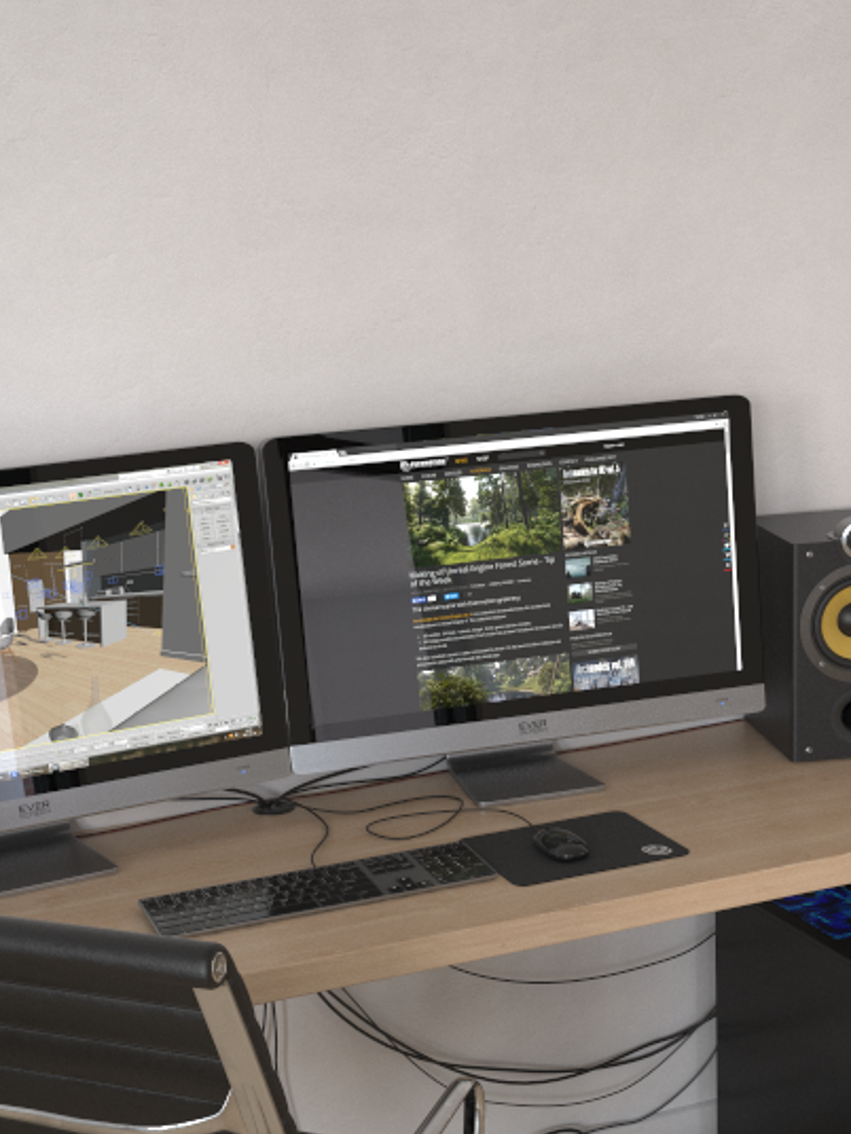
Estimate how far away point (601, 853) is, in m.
2.46
